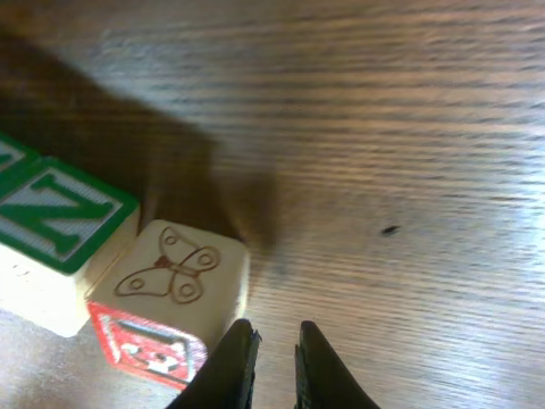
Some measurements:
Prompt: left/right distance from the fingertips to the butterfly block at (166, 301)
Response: left: 2.4 cm

